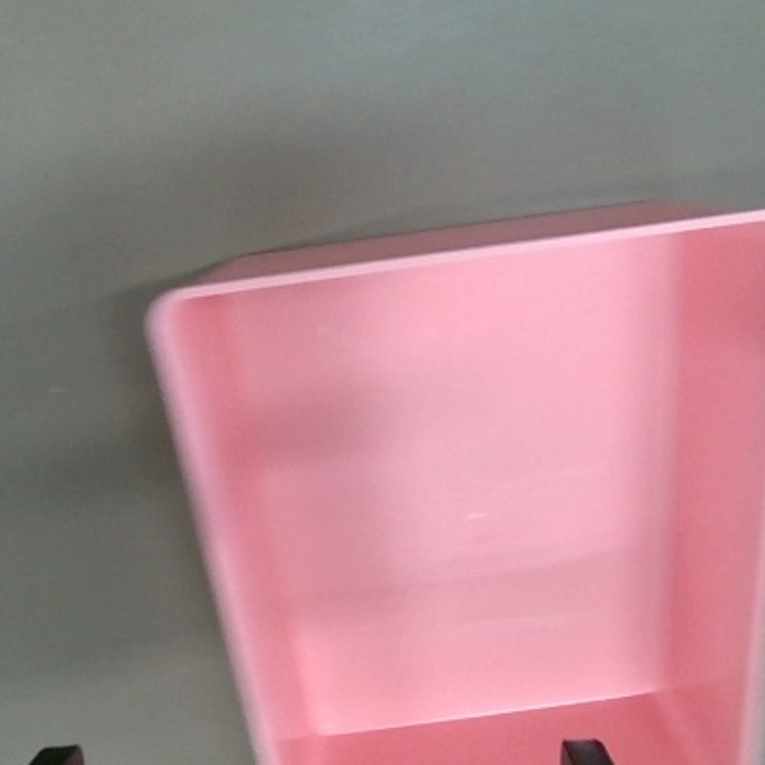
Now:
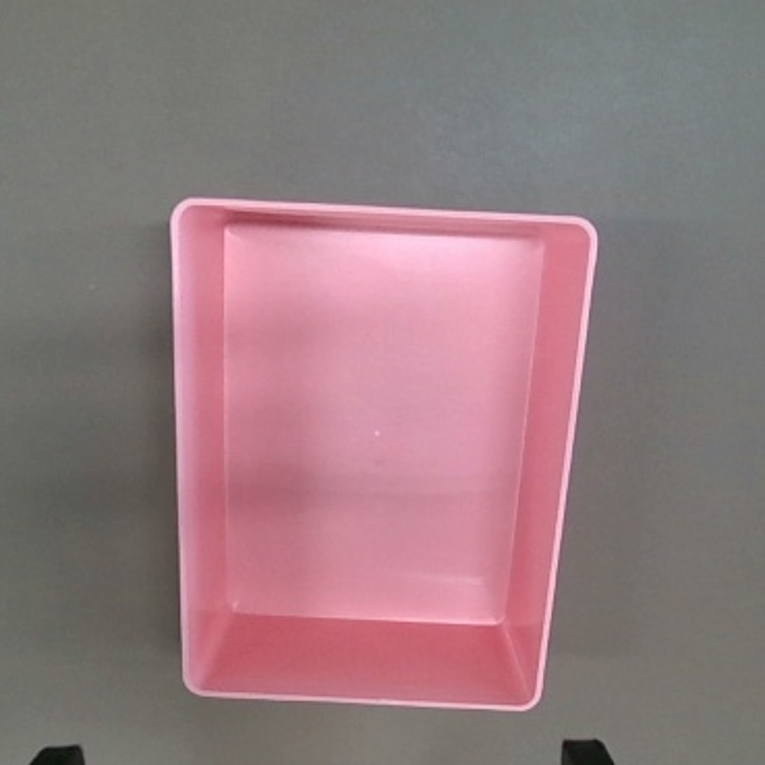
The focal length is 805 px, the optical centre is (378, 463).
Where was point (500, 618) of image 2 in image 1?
[658, 684]
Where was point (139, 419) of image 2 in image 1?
[161, 543]
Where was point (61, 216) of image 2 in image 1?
out of view
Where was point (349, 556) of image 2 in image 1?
[458, 651]
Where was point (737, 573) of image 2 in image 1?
out of view
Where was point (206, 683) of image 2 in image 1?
out of view
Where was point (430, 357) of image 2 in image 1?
[532, 399]
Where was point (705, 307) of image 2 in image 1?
out of view
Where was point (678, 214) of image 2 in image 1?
out of view
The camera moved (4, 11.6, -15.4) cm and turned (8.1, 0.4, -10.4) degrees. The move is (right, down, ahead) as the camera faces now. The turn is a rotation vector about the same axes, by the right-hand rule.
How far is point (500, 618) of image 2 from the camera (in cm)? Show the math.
Same point in image 1: (658, 684)
Lens distortion: small
Without the rotation = (658, 684) rotated by (-8.1, -0.4, 10.4) degrees = (610, 861)
Parallax in y = 861 - 618 = 243 px
Pixels from centre = 861 - 463 = 398 px
Depth = (focal length * move down - pixels from centre * move ahead) / parallax = (805 * 11.6 - 398 * (-15.4)) / 243 = (9338 - (-6129.2)) / 243 = 15467.2 / 243 = 63.7 cm
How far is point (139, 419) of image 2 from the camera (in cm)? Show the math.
Same point in image 1: (161, 543)
Lens distortion: small
Without the rotation = (161, 543) rotated by (-8.1, -0.4, 10.4) degrees = (129, 617)
Parallax in y = 617 - 419 = 198 px
Pixels from centre = 617 - 463 = 154 px
Depth = (focal length * move down - pixels from centre * move ahead) / parallax = (805 * 11.6 - 154 * (-15.4)) / 198 = (9338 - (-2371.6)) / 198 = 11709.6 / 198 = 59.1 cm
